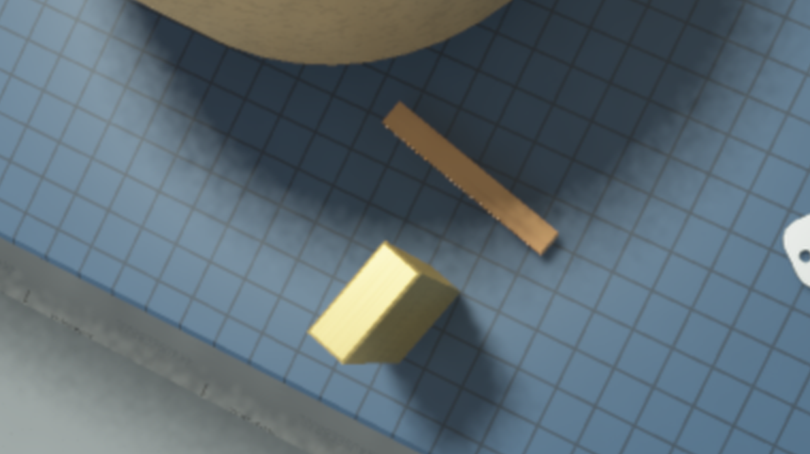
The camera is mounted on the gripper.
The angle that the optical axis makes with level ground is 77°.
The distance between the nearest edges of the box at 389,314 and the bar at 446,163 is 2.3 cm.
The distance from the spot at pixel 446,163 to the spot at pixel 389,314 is 7.5 cm.
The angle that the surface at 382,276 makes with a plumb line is 90°.
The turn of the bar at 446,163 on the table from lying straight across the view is 41°.
